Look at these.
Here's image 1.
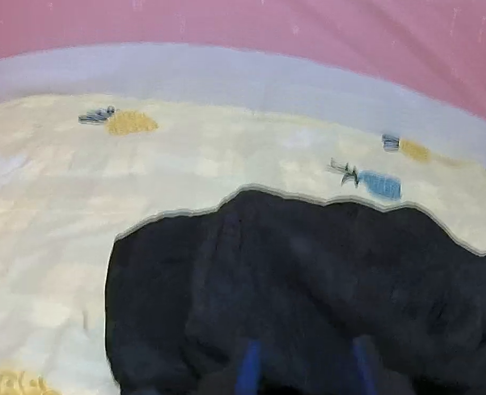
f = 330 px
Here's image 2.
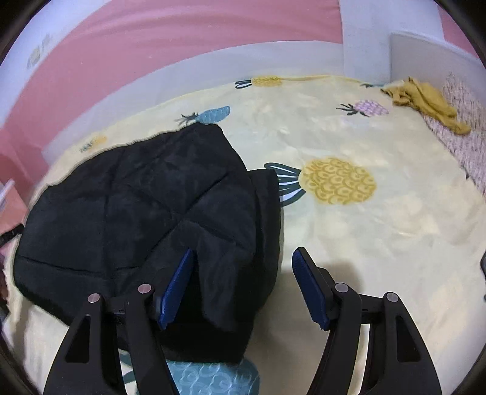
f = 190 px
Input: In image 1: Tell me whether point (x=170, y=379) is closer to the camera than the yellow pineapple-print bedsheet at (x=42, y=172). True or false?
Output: true
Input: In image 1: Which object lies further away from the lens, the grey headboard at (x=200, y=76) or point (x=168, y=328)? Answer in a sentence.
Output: The grey headboard at (x=200, y=76) is deeper.
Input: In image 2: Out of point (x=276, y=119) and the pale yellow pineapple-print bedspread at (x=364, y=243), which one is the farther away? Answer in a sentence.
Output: Point (x=276, y=119) sits farther back.
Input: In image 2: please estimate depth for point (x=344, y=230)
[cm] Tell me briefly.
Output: 18.2 centimeters, roughly.
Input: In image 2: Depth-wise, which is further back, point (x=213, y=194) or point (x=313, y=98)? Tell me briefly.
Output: Point (x=313, y=98), I'd say.
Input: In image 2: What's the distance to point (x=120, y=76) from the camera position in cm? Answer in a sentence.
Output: That's 49.3 centimeters.
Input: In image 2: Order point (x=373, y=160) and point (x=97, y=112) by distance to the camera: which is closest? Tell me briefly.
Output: Point (x=373, y=160), I think.
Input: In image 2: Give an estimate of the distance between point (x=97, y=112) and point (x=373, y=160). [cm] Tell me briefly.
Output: Roughly 98.5 centimeters in a straight line.
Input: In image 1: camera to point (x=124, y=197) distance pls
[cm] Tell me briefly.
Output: About 45.2 centimeters from the camera.
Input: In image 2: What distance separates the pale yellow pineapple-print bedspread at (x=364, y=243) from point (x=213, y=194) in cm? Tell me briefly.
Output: approx 16.0 centimeters
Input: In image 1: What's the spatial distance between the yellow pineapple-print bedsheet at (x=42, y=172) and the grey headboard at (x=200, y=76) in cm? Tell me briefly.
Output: Estimated: 41.5 centimeters.
